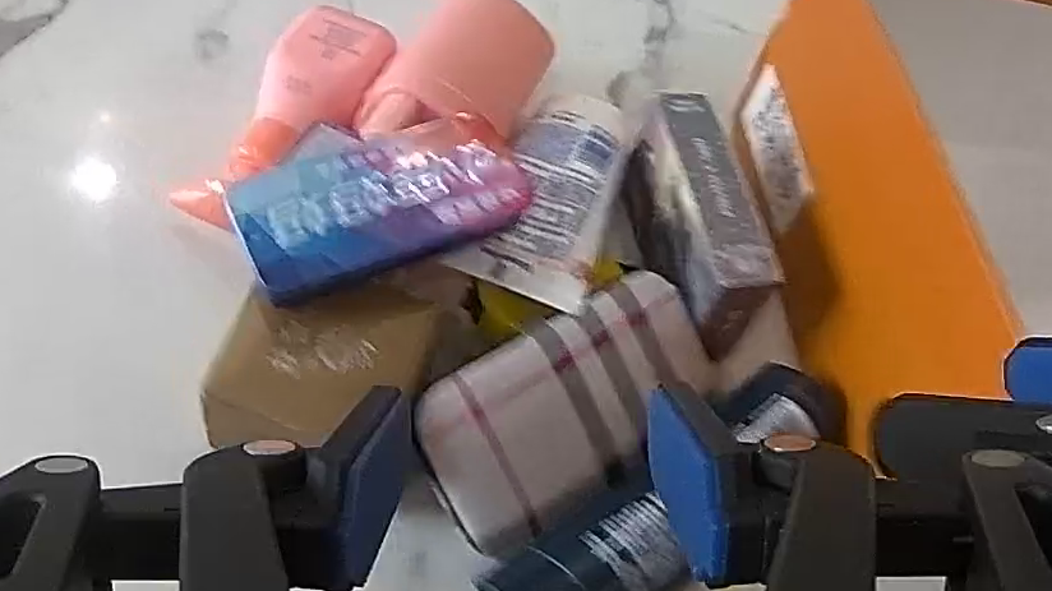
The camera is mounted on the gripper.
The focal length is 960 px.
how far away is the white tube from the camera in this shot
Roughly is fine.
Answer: Approx. 354 mm
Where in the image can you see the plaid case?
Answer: 552,414
